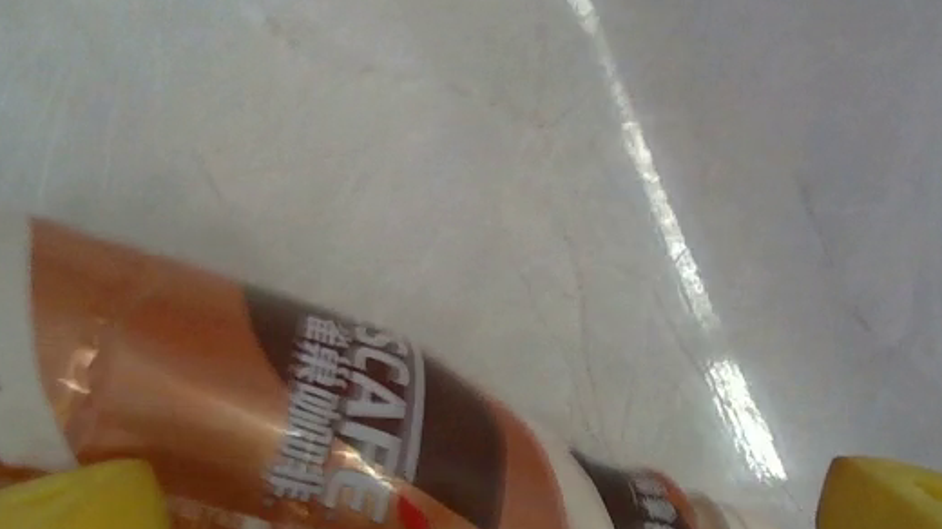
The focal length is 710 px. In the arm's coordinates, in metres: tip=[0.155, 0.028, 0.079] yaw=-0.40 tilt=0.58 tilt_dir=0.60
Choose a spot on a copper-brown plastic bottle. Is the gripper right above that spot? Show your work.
Copper-brown plastic bottle: pixel (328, 462)
Going straight down, the gripper lands at: (458, 471)
Offset right in the picture ≈ -0.019 m
Offset up in the picture ≈ 0.005 m
Picture right, in the arm's axes = (cos(yaw), sin(yaw)) = (cos(-0.40), sin(-0.40)) = (0.921, -0.389)
Picture up, in the arm's axes = (-sin(yaw), cos(yaw)) = (0.389, 0.921)
Move = offset right × picture right + offset up × picture up = -0.019 × (0.921, -0.389) + 0.005 × (0.389, 0.921) = (-0.016, 0.012) m
New position = tip + move = (0.155, 0.028) + (-0.016, 0.012) = (0.139, 0.040) m
Distance to move = √((-0.016)² + 0.012²) = 0.02000 m
Lined up (within 0.02 m)? 0.02000 ≥ 0.02, so no
